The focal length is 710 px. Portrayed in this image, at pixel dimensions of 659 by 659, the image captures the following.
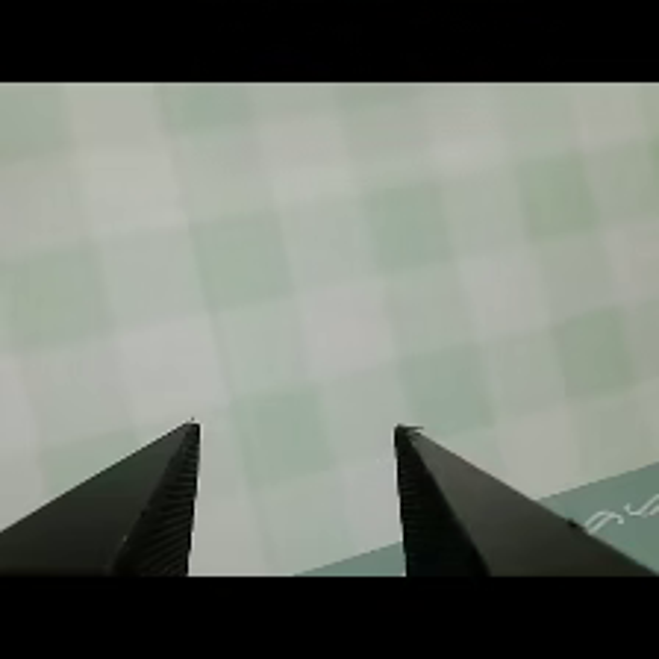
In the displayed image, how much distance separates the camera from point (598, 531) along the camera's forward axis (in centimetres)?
33.6

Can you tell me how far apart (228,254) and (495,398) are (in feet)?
0.457

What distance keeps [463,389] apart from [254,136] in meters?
0.147

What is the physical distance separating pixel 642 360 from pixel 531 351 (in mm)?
61

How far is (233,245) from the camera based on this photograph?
305 millimetres

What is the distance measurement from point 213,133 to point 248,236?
4.7cm

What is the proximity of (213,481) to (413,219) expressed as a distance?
147mm

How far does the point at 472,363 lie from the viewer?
32.6 cm

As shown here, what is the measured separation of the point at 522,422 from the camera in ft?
1.082

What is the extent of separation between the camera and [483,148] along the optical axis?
1.098 ft

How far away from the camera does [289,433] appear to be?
0.305m

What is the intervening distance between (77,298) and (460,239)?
0.173 metres

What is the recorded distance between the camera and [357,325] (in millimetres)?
315

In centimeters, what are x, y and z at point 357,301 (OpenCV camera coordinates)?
(2.2, -1.8, 31.6)

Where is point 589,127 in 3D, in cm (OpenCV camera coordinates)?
(13.9, -10.5, 34.9)

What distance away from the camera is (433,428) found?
32.0 cm

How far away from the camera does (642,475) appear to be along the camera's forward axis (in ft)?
1.123

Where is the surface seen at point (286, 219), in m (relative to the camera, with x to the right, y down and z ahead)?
(-0.009, -0.054, 0.311)
